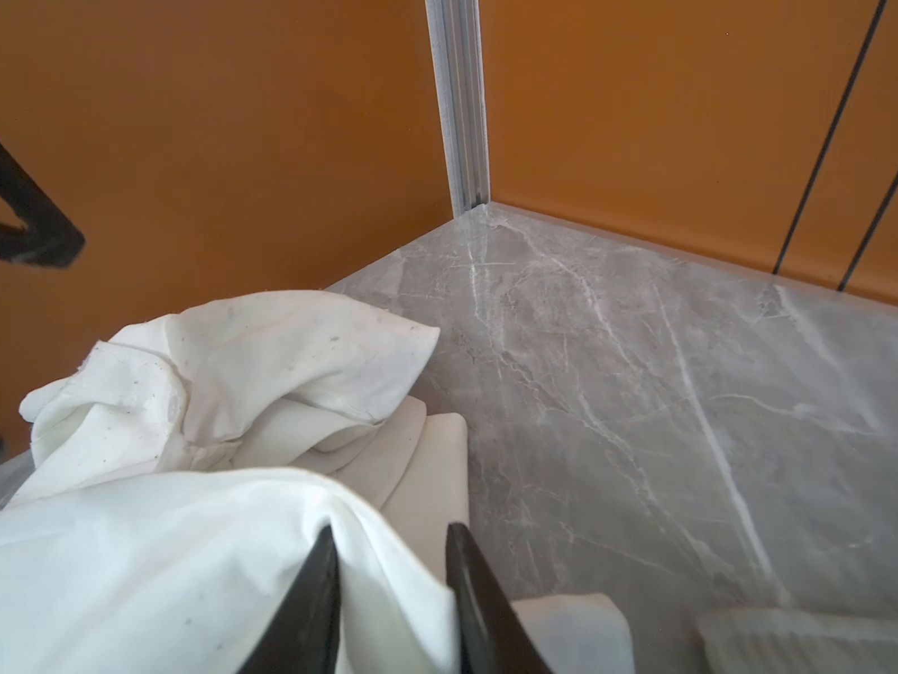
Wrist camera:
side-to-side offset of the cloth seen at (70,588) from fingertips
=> Best guess: 0.089 metres left.
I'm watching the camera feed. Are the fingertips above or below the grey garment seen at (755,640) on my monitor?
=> The fingertips appear above the grey garment seen at (755,640) in the camera image.
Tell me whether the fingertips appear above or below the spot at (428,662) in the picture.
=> The fingertips appear above the spot at (428,662) in the picture.
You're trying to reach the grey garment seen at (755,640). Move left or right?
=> Right for the grey garment seen at (755,640).
